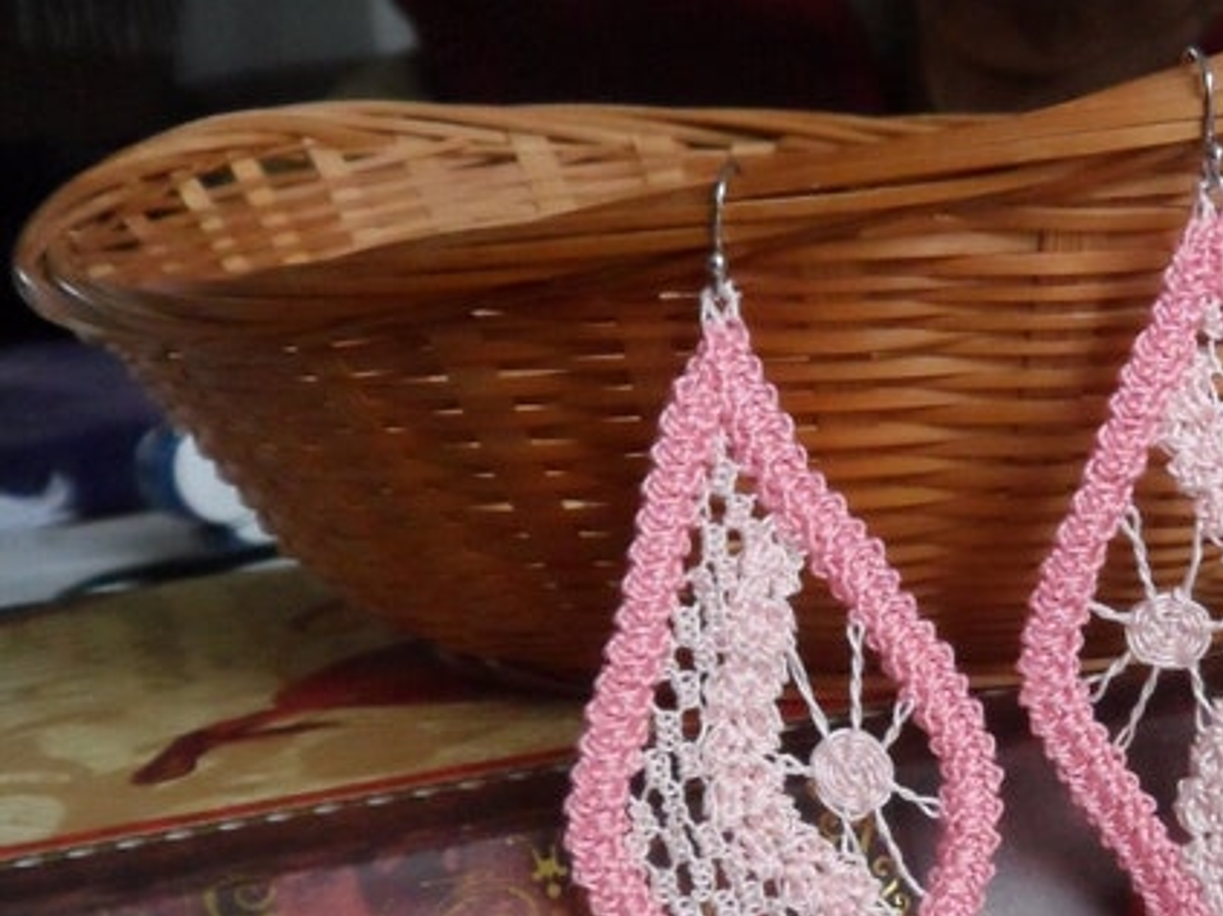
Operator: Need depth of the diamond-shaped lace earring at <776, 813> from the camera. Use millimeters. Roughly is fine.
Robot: Depth: 272 mm.
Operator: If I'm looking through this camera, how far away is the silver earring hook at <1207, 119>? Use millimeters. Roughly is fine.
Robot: Roughly 251 mm from the viewpoint.
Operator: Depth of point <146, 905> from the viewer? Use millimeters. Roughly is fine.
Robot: Roughly 266 mm.
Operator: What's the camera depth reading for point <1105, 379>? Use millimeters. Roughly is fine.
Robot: It's roughly 270 mm from the lens.
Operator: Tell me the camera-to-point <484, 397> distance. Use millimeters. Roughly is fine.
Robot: Approximately 271 mm.
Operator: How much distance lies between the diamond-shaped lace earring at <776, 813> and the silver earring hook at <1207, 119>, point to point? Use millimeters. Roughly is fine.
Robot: Straight line: 68 mm.
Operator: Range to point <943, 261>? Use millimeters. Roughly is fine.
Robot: Depth: 258 mm.
